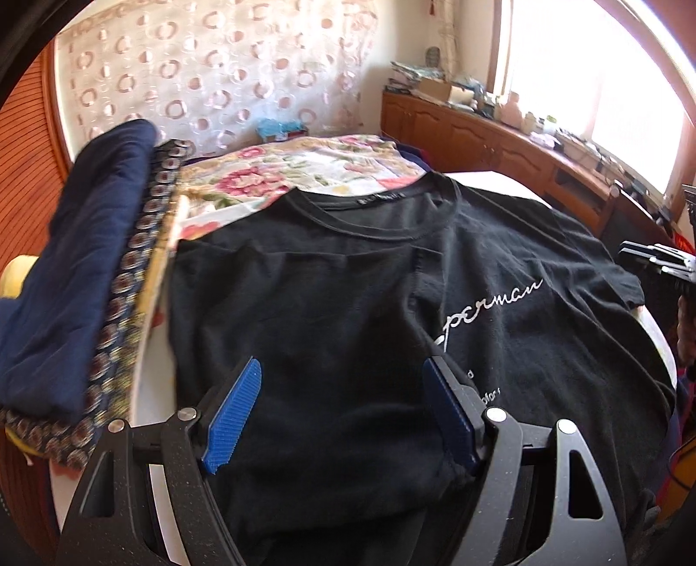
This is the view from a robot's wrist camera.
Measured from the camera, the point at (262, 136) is 152.7 centimeters away.
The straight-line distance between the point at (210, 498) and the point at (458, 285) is 20.0 centimeters.
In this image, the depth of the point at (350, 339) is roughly 16.0 centimeters.
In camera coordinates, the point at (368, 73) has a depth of 151.7 centimeters.
